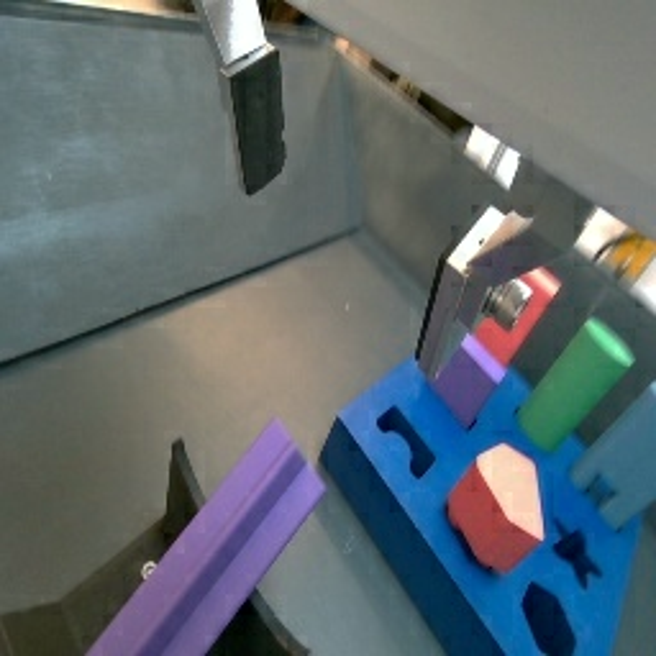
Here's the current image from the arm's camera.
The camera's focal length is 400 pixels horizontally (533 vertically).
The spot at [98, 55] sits 0.367 m from the camera.
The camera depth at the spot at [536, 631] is 0.318 m.
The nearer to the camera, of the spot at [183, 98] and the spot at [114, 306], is the spot at [114, 306].
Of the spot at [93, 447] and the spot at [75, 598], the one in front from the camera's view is the spot at [75, 598].
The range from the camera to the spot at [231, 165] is 0.463 m.
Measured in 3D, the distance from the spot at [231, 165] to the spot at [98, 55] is 0.149 m.
